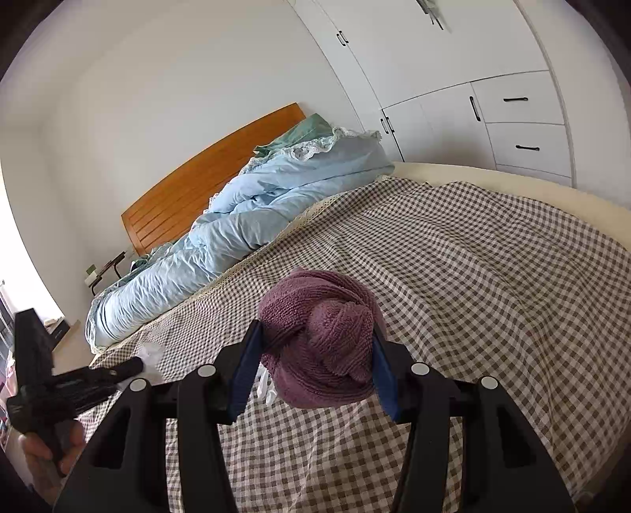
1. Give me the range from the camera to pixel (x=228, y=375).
The depth is 0.073 m.
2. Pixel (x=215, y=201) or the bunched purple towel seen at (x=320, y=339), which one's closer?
The bunched purple towel seen at (x=320, y=339) is nearer.
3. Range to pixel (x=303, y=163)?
0.658 m from the camera.
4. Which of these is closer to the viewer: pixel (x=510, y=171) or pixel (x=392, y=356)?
I'd say pixel (x=392, y=356).
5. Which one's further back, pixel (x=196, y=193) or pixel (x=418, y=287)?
Pixel (x=196, y=193) is the more distant one.
